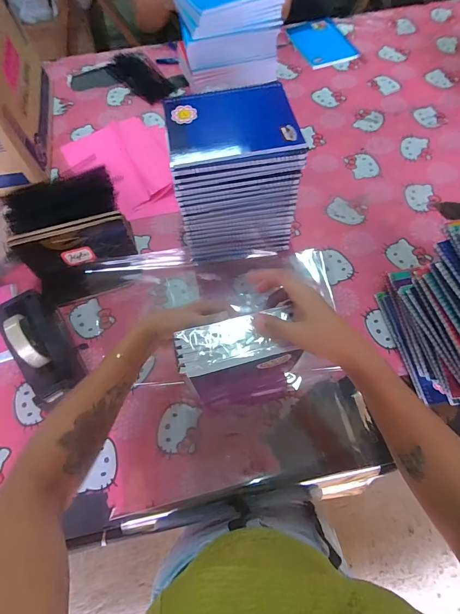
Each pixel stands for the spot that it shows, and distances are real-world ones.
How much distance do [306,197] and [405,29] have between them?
0.743 m

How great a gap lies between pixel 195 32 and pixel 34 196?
0.495 meters

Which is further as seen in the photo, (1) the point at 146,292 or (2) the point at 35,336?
(1) the point at 146,292

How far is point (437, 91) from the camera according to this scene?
916mm

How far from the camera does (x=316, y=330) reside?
38.0 centimetres

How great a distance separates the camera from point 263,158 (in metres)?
0.502

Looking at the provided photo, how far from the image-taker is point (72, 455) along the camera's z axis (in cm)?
35.3

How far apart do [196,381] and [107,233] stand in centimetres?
32.3

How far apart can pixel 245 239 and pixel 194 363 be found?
1.101ft

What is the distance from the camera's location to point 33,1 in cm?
201.8

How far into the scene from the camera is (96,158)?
0.822 metres

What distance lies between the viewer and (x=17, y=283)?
69.1cm

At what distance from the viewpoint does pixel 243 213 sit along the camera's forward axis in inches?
23.65

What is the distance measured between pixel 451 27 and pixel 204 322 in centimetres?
124.8

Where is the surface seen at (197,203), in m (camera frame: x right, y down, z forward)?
(-0.053, -0.169, 0.551)

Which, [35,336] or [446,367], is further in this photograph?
[35,336]

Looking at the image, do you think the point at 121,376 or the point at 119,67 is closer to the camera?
the point at 121,376

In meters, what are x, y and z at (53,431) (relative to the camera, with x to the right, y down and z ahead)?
(-0.182, 0.128, 0.351)

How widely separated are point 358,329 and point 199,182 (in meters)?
0.385

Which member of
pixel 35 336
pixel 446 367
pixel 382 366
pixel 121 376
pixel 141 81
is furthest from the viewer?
pixel 141 81

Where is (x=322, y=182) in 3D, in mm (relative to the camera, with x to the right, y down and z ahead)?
(215, -288, 782)

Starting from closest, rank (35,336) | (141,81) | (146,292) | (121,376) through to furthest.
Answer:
(121,376)
(35,336)
(146,292)
(141,81)

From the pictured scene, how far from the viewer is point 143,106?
926mm
